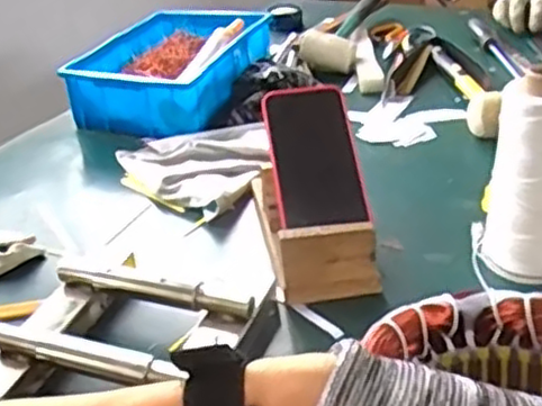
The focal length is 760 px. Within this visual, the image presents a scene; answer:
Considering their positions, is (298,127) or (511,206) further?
(298,127)

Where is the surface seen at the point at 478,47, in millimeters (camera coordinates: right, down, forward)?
(299, -226, 1128)

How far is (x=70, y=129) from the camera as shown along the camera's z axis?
3.271 ft

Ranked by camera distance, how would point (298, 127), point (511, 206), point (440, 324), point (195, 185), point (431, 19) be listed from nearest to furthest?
1. point (440, 324)
2. point (511, 206)
3. point (298, 127)
4. point (195, 185)
5. point (431, 19)

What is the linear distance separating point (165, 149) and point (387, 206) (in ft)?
0.91

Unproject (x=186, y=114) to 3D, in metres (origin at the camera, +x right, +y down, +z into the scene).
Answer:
(-0.104, -0.109, 0.925)

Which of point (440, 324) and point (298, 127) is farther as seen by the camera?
point (298, 127)

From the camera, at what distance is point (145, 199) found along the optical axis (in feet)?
2.71

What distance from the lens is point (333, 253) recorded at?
25.04 inches

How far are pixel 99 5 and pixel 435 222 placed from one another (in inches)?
51.73

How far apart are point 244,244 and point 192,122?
0.744ft

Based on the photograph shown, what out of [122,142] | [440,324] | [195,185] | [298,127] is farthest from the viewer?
[122,142]

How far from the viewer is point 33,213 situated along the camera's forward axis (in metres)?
0.81

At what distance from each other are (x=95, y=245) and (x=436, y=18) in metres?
0.76

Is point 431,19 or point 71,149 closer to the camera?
point 71,149

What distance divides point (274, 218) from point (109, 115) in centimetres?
34.5

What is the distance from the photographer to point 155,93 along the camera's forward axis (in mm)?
913

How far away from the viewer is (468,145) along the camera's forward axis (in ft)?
2.88

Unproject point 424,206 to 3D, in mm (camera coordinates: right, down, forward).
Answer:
(152, 2, 781)

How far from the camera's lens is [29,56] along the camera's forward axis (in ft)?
5.67

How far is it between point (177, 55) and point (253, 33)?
0.371 ft

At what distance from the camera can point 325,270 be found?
637 mm

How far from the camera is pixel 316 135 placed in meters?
0.72
